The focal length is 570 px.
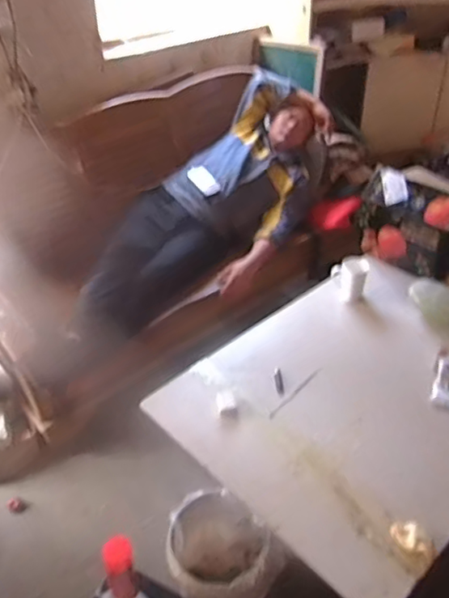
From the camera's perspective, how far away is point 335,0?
2.369 metres

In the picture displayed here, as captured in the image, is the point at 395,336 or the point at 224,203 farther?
the point at 224,203

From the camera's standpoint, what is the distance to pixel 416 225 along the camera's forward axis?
1847mm

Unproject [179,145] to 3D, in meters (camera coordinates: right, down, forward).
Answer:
(-0.191, -0.653, 2.410)

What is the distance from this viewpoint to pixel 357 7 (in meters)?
2.429

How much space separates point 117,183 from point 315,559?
5.192 feet

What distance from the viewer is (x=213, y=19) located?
2480 mm

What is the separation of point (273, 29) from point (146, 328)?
1454 millimetres

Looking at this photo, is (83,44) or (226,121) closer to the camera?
(83,44)

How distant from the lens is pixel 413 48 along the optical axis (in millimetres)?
2559

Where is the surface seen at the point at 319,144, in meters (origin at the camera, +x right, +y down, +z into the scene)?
(0.394, -0.643, 2.334)

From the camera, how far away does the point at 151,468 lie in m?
1.892

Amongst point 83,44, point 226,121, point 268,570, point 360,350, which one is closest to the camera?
point 268,570

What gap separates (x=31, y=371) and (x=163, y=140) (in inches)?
43.45

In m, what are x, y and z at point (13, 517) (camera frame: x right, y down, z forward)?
(-0.626, 0.649, 1.734)

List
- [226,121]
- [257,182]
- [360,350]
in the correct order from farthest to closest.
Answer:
[226,121]
[257,182]
[360,350]

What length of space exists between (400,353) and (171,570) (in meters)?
0.846

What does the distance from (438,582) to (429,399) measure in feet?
1.627

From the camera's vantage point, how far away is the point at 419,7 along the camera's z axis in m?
2.432

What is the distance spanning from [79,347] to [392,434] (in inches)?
39.61

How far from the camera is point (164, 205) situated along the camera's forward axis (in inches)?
82.17

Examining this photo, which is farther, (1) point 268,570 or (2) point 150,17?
(2) point 150,17

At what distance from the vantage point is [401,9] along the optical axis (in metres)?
2.442
